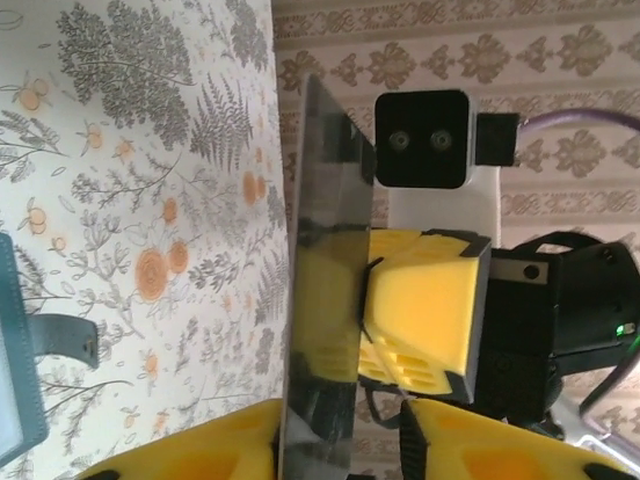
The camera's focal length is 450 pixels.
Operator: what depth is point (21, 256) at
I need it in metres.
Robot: Looks like 0.232 m.
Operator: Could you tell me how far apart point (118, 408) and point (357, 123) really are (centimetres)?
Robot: Somewhere around 52.5 cm.
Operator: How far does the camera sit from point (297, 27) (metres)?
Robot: The camera is 0.695 m from point (297, 27).
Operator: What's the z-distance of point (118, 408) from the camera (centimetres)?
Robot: That's 29.9 cm.
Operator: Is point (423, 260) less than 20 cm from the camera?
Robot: Yes.
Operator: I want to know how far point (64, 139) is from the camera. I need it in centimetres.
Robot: The depth is 26.2 cm.
